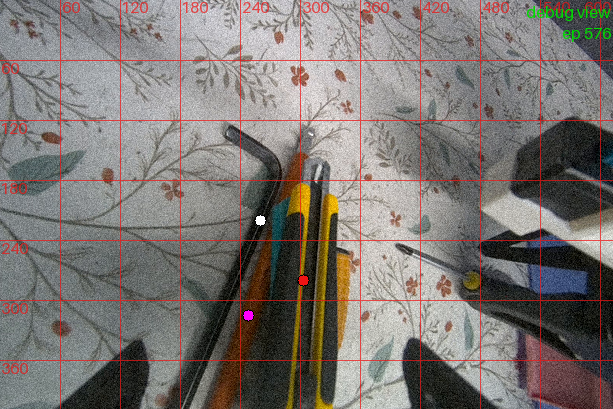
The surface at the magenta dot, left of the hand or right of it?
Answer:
Left.
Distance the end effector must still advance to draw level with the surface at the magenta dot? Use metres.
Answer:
0.046 meters.
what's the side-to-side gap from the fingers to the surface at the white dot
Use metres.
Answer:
0.007 meters to the left.
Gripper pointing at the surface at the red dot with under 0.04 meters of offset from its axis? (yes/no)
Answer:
Yes.
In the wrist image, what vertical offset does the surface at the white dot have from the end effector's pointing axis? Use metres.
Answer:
0.006 meters up.
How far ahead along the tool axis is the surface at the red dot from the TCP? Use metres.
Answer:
0.044 meters.
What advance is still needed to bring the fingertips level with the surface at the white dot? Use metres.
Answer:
0.082 meters.
